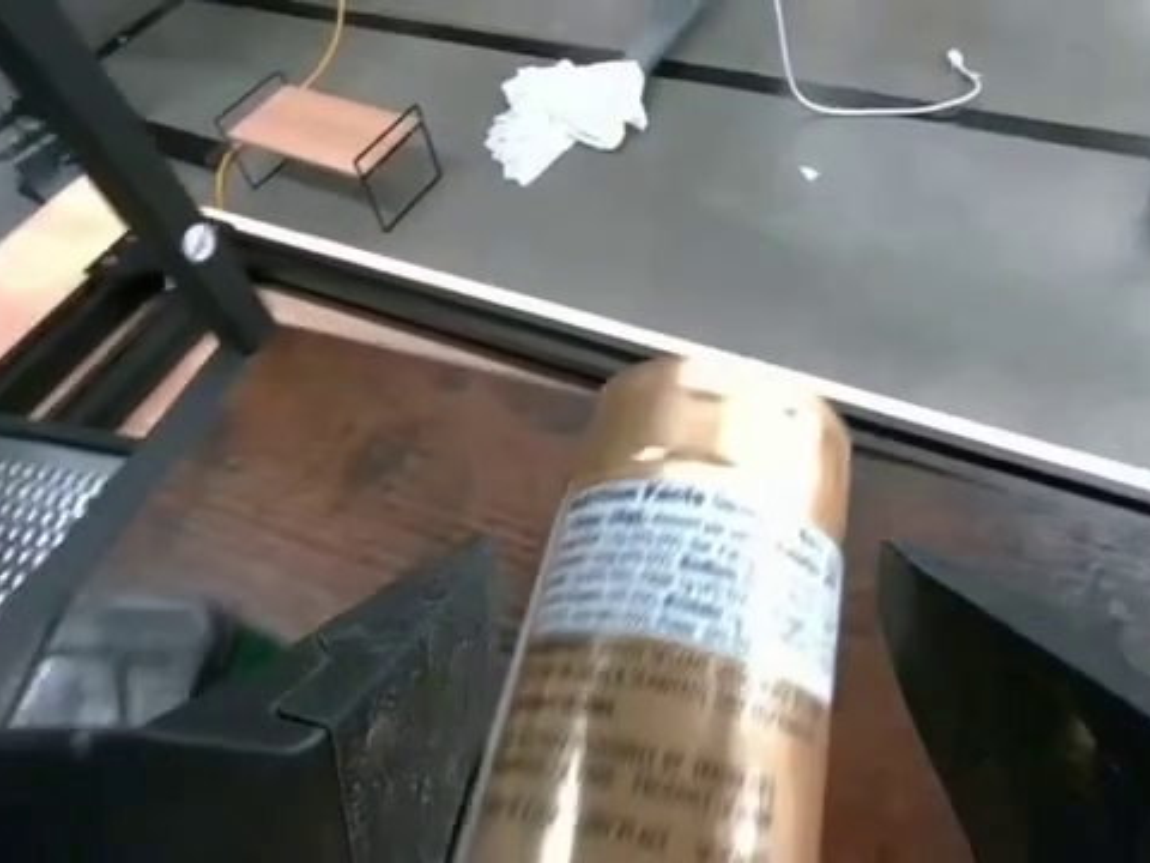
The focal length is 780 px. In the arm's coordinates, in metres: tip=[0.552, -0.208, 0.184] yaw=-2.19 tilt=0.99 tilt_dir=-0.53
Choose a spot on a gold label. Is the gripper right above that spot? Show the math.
Gold label: pixel (693, 598)
Spot straight below the gripper: (698, 566)
Error right in the picture ≈ 0.000 m
Error up in the picture ≈ -0.012 m
Picture right, in the arm's axes = (cos(yaw), sin(yaw)) = (cos(-2.19), sin(-2.19)) = (-0.580, -0.814)
Picture up, in the arm's axes = (-sin(yaw), cos(yaw)) = (0.814, -0.580)
Move = error right × picture right + error up × picture up = 0.000 × (-0.580, -0.814) + (-0.012) × (0.814, -0.580) = (-0.010, 0.007) m
New position = tip + move = (0.552, -0.208) + (-0.010, 0.007) = (0.542, -0.201) m
Length of the move = √((-0.010)² + 0.007²) = 0.012 m
Lined up (within 0.02 m)? 0.012 < 0.02, so yes
